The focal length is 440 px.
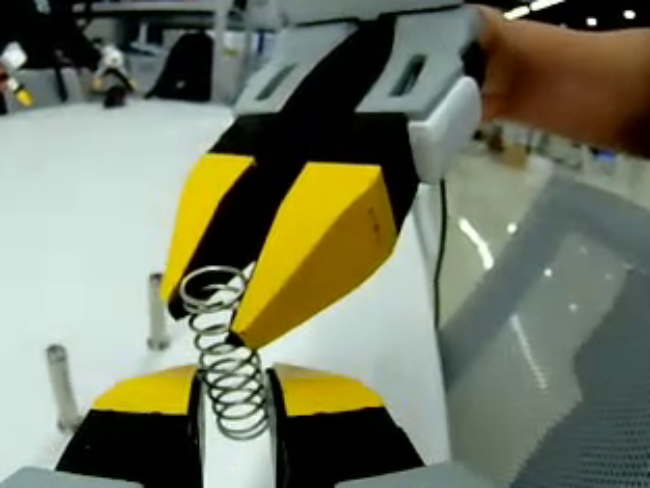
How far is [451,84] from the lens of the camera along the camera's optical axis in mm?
120

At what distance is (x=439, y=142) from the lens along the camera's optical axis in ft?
0.38

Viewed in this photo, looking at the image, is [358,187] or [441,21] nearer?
[358,187]

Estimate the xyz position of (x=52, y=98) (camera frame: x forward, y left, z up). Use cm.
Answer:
(127.0, 95.0, 49.4)

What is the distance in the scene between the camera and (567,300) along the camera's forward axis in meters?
0.28

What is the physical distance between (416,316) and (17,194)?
0.54m

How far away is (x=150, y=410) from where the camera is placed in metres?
0.08

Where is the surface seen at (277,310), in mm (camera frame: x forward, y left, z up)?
(96, 10, -15)

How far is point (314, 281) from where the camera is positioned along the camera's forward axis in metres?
0.10

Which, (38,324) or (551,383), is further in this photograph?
(38,324)

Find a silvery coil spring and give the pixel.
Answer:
(229, 356)

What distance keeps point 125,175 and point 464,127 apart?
2.182ft

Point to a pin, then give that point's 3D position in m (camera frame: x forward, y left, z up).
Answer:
(63, 383), at (0.192, 0.129, -0.079)

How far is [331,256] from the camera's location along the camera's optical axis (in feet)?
0.33

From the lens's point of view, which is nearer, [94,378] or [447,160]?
[447,160]

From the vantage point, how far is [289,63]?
154 mm

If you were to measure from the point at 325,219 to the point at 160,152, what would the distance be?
32.78 inches

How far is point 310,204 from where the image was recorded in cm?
10.2

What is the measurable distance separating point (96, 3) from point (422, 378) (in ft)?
7.84
